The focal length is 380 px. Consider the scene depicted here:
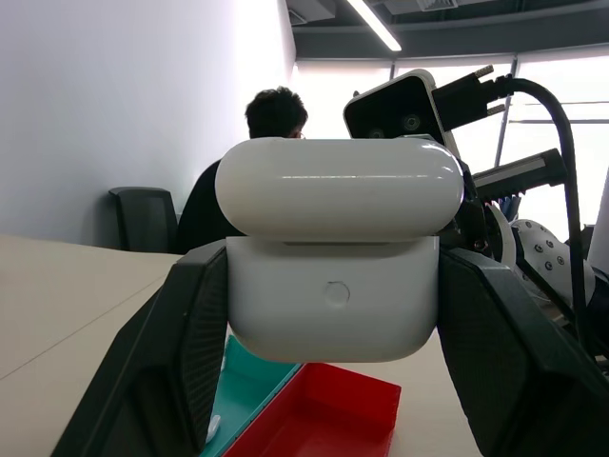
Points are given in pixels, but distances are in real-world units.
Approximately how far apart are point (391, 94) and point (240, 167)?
0.125 meters

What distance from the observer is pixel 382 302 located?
0.279ft

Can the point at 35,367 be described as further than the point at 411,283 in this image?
Yes

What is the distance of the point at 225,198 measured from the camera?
0.081 m

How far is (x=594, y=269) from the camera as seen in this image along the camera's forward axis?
9.98 inches

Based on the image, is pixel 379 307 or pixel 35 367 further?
pixel 35 367

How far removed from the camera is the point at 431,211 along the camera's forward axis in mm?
79

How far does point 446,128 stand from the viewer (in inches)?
6.86

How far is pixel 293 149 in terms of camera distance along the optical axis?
0.080 m

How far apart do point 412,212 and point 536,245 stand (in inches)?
8.07

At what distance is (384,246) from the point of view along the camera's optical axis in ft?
0.286

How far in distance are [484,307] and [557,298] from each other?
0.647 feet

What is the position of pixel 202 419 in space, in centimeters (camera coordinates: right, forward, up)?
(-1.9, 7.1, -3.6)

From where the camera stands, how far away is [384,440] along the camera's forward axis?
0.276 m

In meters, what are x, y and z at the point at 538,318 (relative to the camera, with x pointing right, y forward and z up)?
(0.040, 0.063, -0.015)

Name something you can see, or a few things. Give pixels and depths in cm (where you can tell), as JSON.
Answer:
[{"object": "white case", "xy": [334, 257], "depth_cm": 8.7}, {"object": "person", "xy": [277, 119], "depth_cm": 103.7}, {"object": "teal tray", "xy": [249, 381]}]

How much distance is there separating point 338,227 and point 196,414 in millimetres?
45

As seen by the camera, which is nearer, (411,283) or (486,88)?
(411,283)
